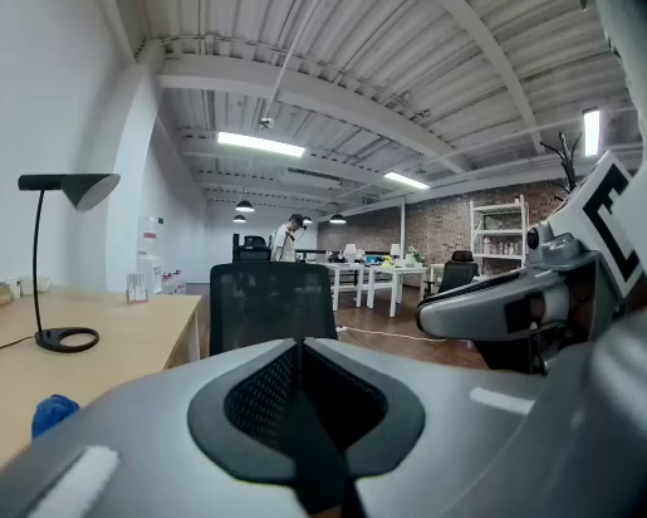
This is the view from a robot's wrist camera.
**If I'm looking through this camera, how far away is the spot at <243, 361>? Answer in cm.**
7.7

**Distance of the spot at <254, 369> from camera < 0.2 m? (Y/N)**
Y

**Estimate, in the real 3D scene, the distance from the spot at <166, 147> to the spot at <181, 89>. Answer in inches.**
37.2

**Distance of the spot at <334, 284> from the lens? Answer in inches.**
124.0

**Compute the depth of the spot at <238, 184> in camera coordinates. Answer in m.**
4.232

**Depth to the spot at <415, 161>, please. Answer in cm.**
359.6

